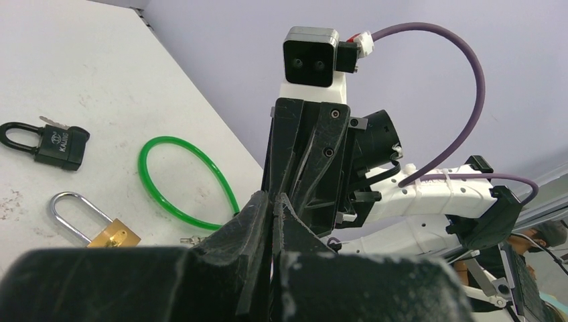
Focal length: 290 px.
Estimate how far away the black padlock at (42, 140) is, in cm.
38.2
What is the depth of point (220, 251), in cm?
7.4
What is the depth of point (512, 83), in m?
0.64
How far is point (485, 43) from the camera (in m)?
0.62
